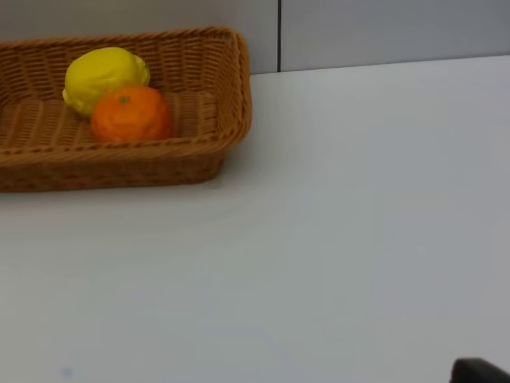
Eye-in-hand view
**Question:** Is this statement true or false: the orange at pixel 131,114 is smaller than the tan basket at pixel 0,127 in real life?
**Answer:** True.

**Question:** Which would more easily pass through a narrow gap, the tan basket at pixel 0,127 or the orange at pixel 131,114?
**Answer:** The orange.

